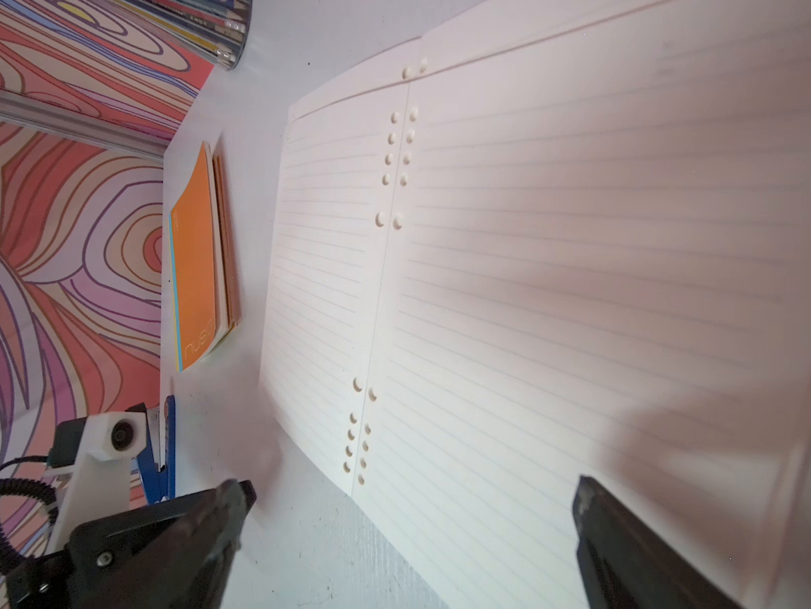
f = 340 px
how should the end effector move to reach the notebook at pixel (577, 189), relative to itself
5.5 cm to the right / 6.9 cm up / 5.8 cm forward.

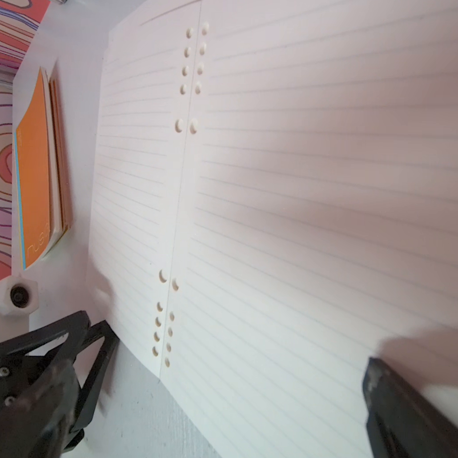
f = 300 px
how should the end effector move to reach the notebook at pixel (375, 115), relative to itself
4.9 cm to the right / 6.9 cm up / 3.9 cm forward.

